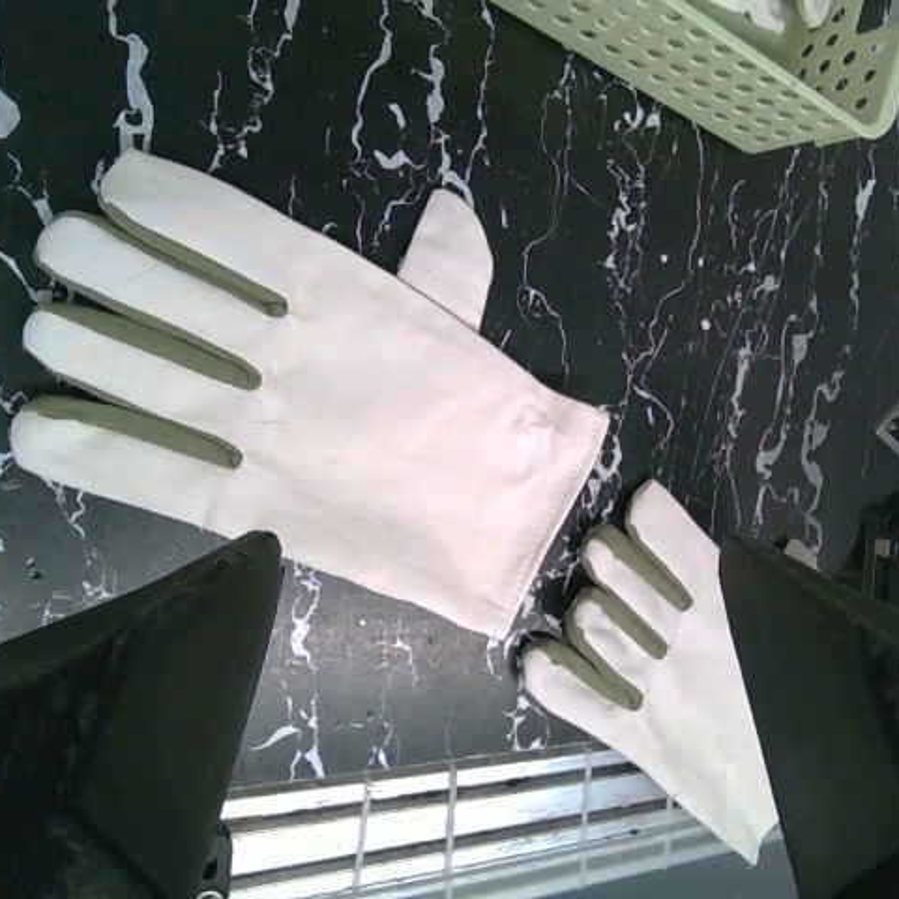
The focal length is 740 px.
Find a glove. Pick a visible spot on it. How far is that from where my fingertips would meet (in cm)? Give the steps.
Where the fingertips would meet: pixel (498, 548), depth ≈ 14.9 cm
Glove: pixel (289, 392), depth ≈ 32.6 cm
Ahead = object depth − fingertip depth = 32.6 − 14.9 = 17.7 cm
Right of the fingertips ≈ -9.4 cm
Down from the fingertips ≈ -4.7 cm
Total distance = √(ahead² + right² + down²) = √(17.7² + (-9.4)² + (-4.7)²) = 20.6 cm
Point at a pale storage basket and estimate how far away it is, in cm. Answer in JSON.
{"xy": [761, 88], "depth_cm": 34.8}
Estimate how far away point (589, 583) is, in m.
0.42
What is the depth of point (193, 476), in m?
0.31
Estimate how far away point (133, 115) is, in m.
0.29
